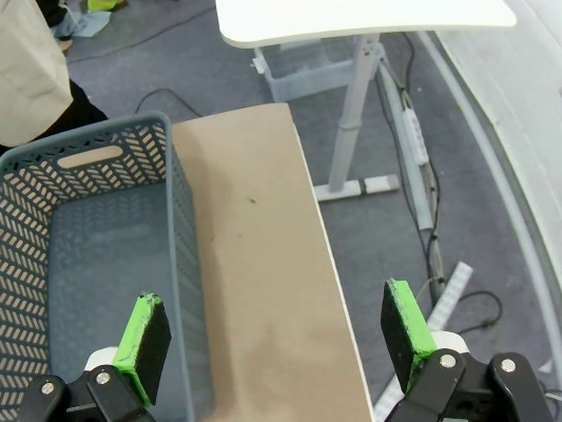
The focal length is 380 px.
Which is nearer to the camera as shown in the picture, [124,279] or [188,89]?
[124,279]

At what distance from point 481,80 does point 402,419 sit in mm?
1783

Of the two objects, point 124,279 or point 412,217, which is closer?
point 124,279

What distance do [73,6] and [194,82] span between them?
1.24 meters

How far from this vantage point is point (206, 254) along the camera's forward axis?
433 mm

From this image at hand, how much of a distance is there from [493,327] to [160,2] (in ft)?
7.84

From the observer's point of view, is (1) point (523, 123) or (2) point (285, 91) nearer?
(1) point (523, 123)

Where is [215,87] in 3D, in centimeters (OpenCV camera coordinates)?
(-30.3, -57.3, 170.5)

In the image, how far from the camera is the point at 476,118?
5.180 ft

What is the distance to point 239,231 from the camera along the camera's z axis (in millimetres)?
443

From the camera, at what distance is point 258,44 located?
58.6 centimetres

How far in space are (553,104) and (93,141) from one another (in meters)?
1.37

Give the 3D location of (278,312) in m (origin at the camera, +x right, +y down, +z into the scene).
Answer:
(-0.002, 0.109, 0.403)

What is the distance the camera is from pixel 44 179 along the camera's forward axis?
0.41 metres

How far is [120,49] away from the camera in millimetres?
1842

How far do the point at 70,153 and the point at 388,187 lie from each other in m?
1.26

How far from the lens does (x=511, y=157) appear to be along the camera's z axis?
55.81 inches

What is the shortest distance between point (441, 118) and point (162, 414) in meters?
1.63

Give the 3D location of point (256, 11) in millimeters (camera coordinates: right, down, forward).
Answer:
(-43, -348, 609)

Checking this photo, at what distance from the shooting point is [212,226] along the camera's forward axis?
0.45 meters

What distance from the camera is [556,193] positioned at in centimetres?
116.6

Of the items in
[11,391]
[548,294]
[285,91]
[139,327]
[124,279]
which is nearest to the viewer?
[139,327]

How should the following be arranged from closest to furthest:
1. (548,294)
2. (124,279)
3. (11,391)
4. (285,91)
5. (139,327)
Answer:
(139,327)
(11,391)
(124,279)
(548,294)
(285,91)
